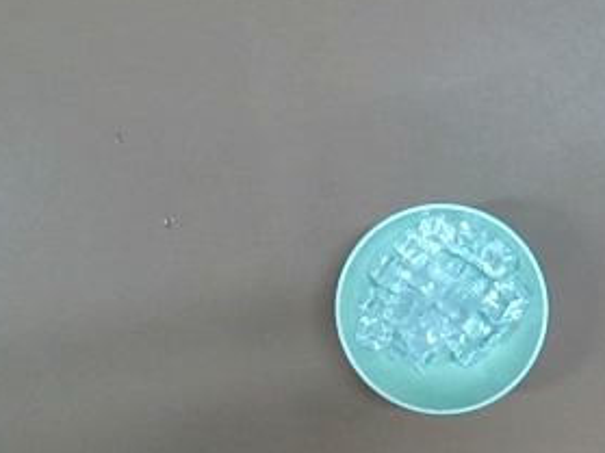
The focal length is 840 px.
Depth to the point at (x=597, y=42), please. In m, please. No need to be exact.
Around 0.54 meters.
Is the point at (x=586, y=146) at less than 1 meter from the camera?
Yes.
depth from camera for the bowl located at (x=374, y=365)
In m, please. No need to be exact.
Around 0.55 meters.
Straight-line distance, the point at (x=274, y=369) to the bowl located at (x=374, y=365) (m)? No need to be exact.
Around 0.09 meters.
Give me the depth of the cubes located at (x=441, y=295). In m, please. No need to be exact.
Around 0.55 meters.
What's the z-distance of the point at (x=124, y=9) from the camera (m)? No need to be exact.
Around 0.61 meters.
